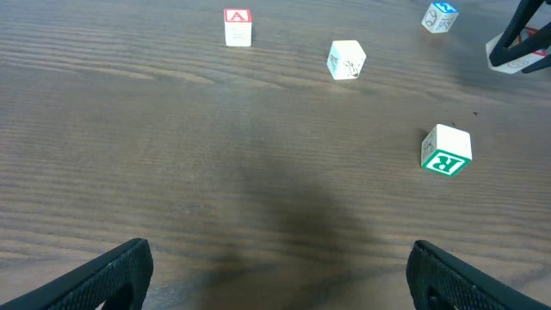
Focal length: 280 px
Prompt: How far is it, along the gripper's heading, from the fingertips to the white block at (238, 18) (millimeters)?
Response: 277 millimeters

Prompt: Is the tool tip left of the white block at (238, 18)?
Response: No

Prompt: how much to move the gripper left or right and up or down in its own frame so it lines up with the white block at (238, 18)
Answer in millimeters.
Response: 44 millimeters left; 73 millimeters up

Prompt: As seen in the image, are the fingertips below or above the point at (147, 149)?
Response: Below

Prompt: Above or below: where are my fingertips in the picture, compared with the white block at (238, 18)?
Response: Below

